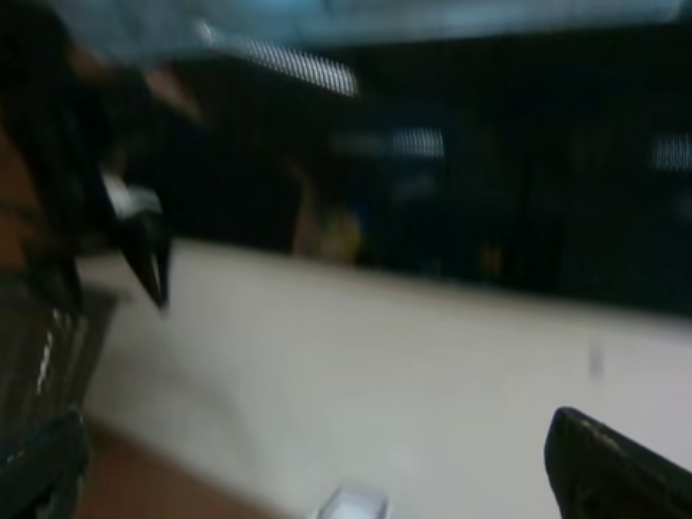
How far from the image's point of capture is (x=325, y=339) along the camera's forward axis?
73.5cm

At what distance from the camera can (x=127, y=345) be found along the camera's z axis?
910 mm

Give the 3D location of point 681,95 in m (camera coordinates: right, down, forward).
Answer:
(0.387, -0.190, 0.563)

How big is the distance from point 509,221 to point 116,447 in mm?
692

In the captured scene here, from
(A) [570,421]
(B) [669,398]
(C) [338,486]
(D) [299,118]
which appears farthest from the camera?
(D) [299,118]

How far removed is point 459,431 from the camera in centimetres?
63.9

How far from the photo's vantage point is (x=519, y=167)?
0.64 meters

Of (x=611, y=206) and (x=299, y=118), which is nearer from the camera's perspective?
(x=611, y=206)

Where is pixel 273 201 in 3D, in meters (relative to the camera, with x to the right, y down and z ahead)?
(-0.124, -0.098, 0.783)

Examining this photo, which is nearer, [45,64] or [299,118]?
[45,64]

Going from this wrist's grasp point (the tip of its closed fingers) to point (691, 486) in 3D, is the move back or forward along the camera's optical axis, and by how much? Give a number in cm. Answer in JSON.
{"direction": "back", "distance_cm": 2.9}

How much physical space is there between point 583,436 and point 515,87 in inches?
25.10

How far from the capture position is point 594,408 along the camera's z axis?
1.901 feet

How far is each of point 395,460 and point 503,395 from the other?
0.18 metres

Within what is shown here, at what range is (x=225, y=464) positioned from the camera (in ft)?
2.48

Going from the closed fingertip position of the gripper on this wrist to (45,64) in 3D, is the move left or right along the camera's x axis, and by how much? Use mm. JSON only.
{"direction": "left", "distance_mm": 232}

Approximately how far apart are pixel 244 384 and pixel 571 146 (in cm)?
60.7

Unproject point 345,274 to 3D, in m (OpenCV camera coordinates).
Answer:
(-0.003, 0.024, 0.734)

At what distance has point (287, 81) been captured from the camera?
77.4 centimetres

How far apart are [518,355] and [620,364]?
4.46 inches

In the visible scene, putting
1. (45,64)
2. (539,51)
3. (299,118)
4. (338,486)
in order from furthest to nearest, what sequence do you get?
1. (299,118)
2. (338,486)
3. (539,51)
4. (45,64)

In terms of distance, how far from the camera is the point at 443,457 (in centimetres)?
64.3

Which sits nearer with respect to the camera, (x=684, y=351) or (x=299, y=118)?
(x=684, y=351)

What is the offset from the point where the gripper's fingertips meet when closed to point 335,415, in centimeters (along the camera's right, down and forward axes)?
(-1.1, 20.4, 61.9)

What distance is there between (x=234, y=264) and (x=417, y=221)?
337 mm

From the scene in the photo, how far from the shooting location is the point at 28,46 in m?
0.34

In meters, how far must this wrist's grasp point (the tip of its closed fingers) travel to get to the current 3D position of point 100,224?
0.37
